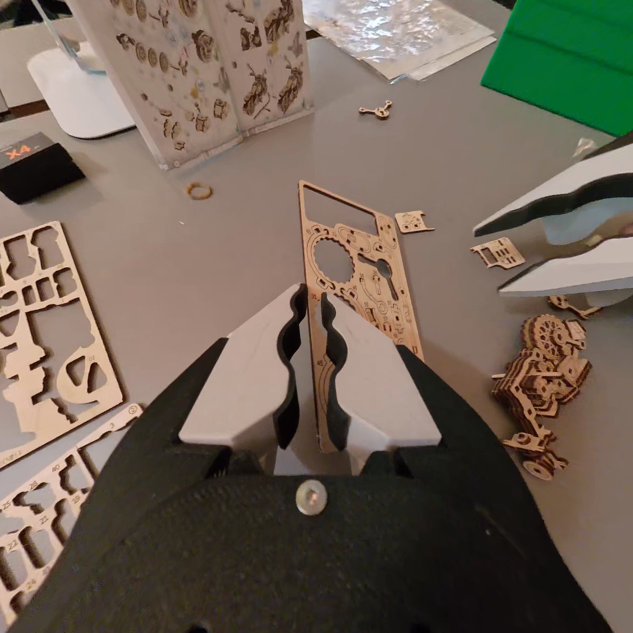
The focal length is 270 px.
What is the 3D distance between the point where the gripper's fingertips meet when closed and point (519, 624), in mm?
132

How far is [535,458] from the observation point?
15.4 cm

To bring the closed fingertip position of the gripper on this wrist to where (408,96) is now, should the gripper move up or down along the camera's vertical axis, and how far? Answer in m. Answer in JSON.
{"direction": "up", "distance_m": 0.248}

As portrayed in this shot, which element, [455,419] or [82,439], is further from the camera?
[82,439]

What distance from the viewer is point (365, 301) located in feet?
0.577

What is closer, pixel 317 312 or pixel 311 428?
pixel 317 312

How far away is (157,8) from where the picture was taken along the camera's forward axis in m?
0.183

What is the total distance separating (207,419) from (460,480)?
0.060 metres

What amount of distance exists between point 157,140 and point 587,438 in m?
0.384

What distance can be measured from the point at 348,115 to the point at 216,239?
212 mm

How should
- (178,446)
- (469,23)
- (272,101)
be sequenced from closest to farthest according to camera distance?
(178,446)
(272,101)
(469,23)

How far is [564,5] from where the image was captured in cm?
25.3

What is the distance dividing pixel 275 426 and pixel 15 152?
31.5 cm

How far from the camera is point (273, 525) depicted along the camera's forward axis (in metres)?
0.046

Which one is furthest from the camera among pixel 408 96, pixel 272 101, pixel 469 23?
pixel 469 23

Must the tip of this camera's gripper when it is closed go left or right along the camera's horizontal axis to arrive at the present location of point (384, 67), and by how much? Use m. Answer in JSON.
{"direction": "right", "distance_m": 0.086}

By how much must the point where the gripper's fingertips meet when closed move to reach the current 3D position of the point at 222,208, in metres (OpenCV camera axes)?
(-0.083, -0.080, 0.081)

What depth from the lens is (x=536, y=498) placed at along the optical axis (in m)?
0.161

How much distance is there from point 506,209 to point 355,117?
0.693ft

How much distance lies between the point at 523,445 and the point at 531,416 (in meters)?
0.018

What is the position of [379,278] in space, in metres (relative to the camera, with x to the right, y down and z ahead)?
(0.045, -0.027, 0.190)

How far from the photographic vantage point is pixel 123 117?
0.871 feet

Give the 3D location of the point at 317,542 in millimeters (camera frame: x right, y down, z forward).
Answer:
(0, 38, 45)

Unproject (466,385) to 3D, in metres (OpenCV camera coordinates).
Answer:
(0.104, 0.048, 0.185)

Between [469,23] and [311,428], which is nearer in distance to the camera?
[311,428]

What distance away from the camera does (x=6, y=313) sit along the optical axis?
0.180m

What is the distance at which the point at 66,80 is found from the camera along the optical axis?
11.11 inches
